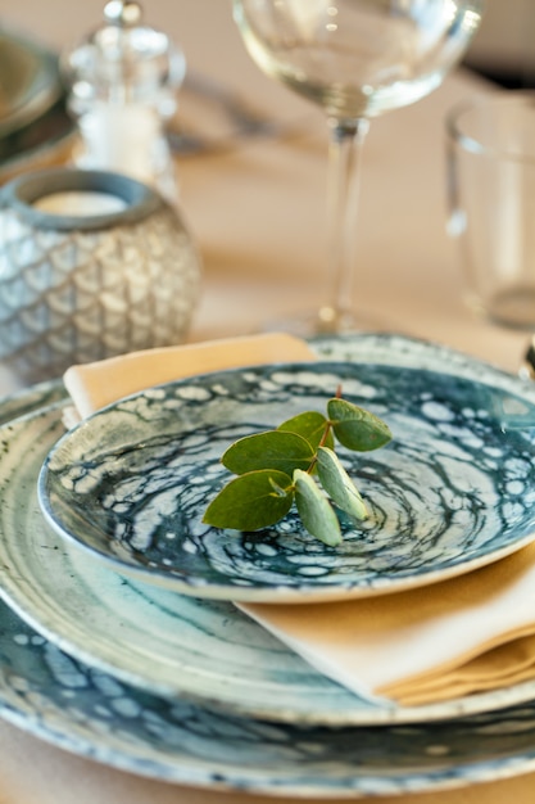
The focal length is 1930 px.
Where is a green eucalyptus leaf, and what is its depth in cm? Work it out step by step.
Position in the image: (268, 452)
Edges: (221, 459), (313, 450)
Size in pixels = sqrt((313 - 221)**2 + (459 - 450)**2) = 92 px
Real size ~ 3.1 cm
Depth = focal length * real size / size in pixels = 1930 * 3.1 / 92 = 65.0 cm
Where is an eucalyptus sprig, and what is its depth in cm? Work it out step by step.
Position in the image: (298, 471)
Edges: (204, 522), (385, 424)
Size in pixels = sqrt((385 - 204)**2 + (522 - 424)**2) = 206 px
Real size ~ 6.9 cm
Depth = focal length * real size / size in pixels = 1930 * 6.9 / 206 = 64.6 cm
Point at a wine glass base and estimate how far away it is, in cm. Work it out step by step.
Position in the image: (323, 323)
Edges: (262, 325), (386, 326)
Size in pixels = sqrt((386 - 262)**2 + (326 - 325)**2) = 124 px
Real size ~ 5.7 cm
Depth = focal length * real size / size in pixels = 1930 * 5.7 / 124 = 88.7 cm
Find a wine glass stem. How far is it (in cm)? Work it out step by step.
Position in the image: (343, 218)
Edges: (335, 332), (348, 121)
Size in pixels = sqrt((348 - 335)**2 + (332 - 121)**2) = 211 px
Real size ~ 9.7 cm
Depth = focal length * real size / size in pixels = 1930 * 9.7 / 211 = 88.7 cm
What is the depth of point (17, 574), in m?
0.628
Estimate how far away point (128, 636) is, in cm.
60.8
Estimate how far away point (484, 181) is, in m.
0.890
